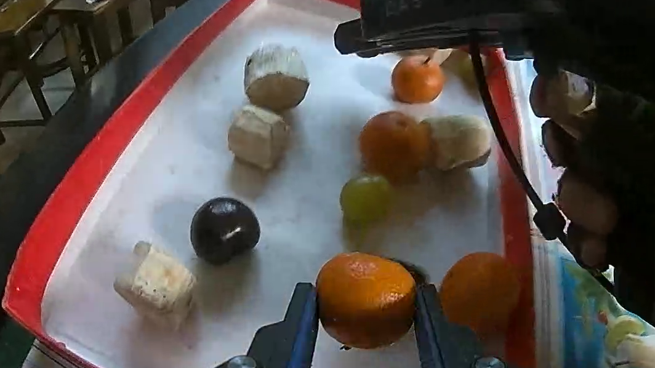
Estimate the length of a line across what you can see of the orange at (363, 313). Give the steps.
True span ≈ 3.1 cm
Endpoints: (360, 349), (369, 254)
Span in the image = sqrt((369 - 360)^2 + (349 - 254)^2) = 95 px
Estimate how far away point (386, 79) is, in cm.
25.5
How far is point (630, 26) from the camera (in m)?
0.07
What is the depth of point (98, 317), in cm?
12.2
